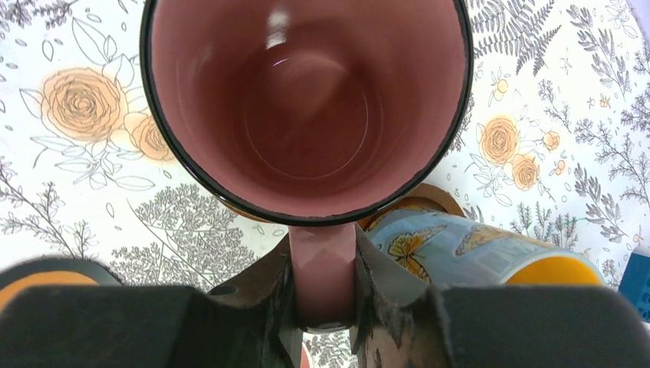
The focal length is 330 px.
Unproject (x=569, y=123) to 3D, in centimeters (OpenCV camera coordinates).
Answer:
(21.6, -5.7, 29.3)

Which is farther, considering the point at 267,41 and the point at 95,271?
the point at 95,271

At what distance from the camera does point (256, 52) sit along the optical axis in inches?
5.06

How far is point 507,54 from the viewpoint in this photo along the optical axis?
26.2cm

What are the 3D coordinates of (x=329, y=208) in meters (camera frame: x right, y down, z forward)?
(0.001, 0.006, 0.095)

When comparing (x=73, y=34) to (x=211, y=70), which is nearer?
(x=211, y=70)

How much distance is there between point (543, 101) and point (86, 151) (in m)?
0.337

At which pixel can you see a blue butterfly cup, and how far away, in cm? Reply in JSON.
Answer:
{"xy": [460, 248], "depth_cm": 15.5}

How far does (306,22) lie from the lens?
123mm

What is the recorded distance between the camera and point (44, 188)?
0.180m

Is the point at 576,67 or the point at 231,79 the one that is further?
the point at 576,67

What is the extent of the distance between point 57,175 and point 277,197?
0.508 ft

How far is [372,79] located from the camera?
13.4cm

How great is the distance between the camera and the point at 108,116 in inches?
7.27

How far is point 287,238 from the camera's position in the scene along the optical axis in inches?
4.60

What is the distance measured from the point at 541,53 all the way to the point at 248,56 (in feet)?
0.860

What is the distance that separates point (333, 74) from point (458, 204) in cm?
17.3

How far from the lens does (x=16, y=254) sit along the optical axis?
18.0 centimetres

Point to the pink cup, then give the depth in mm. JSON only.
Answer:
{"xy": [306, 115], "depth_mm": 145}
